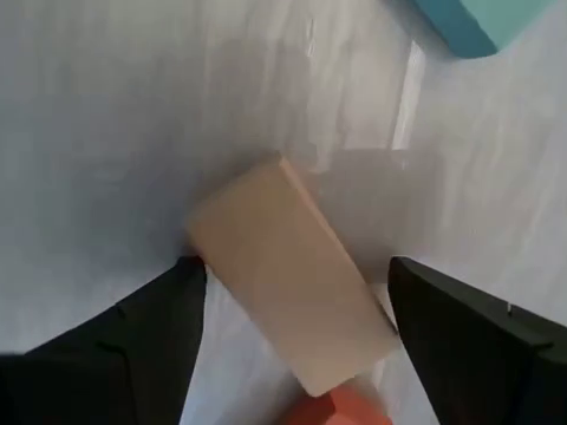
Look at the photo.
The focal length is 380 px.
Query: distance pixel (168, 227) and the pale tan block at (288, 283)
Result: 0.039 metres
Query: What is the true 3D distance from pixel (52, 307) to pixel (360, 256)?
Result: 0.097 metres
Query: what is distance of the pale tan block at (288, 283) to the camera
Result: 0.101 metres
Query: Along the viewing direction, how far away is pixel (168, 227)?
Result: 0.110 metres
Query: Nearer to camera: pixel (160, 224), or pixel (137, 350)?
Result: Pixel (137, 350)
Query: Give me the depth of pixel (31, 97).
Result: 0.097 metres
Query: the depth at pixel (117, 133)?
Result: 0.101 metres
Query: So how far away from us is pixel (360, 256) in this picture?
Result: 0.118 metres
